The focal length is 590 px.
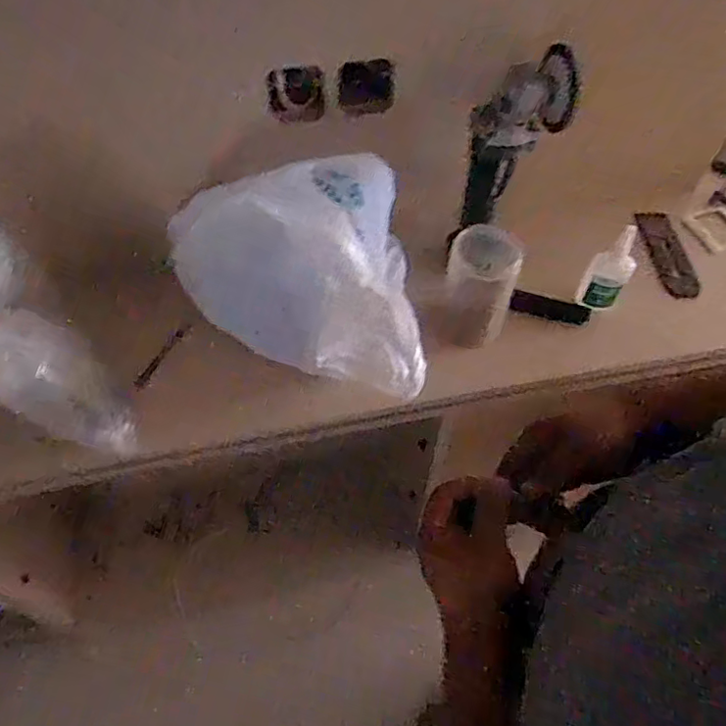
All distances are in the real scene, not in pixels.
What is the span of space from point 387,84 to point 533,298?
349 millimetres

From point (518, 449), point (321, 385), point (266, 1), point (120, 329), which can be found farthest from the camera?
point (321, 385)

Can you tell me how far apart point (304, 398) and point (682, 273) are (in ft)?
1.98

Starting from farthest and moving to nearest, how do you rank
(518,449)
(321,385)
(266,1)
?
(321,385), (266,1), (518,449)

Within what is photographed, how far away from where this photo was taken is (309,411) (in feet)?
2.61

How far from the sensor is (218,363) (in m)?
0.78

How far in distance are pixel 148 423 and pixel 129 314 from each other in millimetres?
138

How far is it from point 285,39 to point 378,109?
156mm

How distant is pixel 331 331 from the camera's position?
0.66 m

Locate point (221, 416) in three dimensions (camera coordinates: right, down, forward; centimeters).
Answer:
(-18.5, 7.1, 76.6)

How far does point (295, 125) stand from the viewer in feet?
2.57

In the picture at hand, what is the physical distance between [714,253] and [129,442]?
95.7cm

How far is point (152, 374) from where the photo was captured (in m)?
0.74

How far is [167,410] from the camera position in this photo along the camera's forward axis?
741 millimetres

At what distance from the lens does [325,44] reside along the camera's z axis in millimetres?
698

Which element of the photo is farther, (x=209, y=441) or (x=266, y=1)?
(x=209, y=441)

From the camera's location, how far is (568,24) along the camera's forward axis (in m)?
1.21

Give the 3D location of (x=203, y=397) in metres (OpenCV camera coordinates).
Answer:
(-0.208, 0.045, 0.764)

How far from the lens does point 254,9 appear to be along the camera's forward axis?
0.64 metres

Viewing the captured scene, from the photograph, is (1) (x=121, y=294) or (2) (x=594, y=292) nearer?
(1) (x=121, y=294)

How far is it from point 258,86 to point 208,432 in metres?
0.44

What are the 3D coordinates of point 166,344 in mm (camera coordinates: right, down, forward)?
(-254, -24, 756)

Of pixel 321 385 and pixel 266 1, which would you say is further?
pixel 321 385
